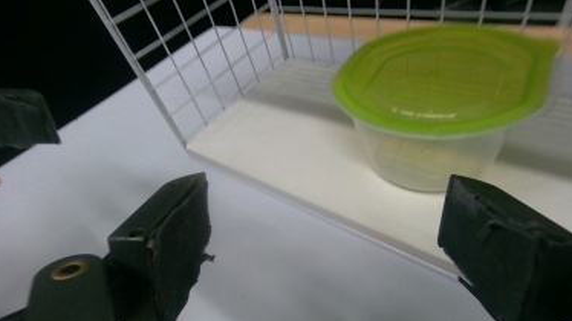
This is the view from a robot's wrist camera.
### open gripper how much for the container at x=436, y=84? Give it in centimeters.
9.0 centimetres

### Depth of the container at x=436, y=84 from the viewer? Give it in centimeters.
17.3 centimetres

